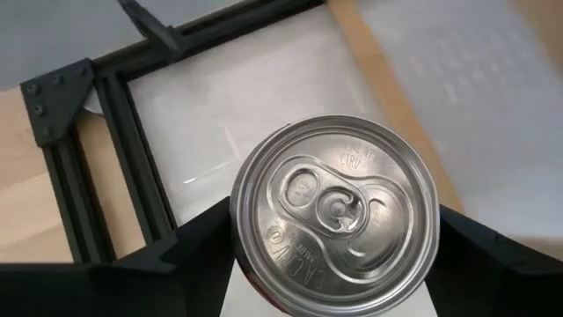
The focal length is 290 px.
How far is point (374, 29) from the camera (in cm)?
27.2
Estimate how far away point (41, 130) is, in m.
0.23
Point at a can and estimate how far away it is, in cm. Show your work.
Position in the image: (335, 211)
Edge pixels: (231, 215), (438, 215)
Span in the image = 438 - 231 = 207 px
True span ≈ 6.1 cm
Depth = focal length * true span / span in the image = 290 * 6.1 / 207 = 8.5 cm
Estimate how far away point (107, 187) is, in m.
0.24
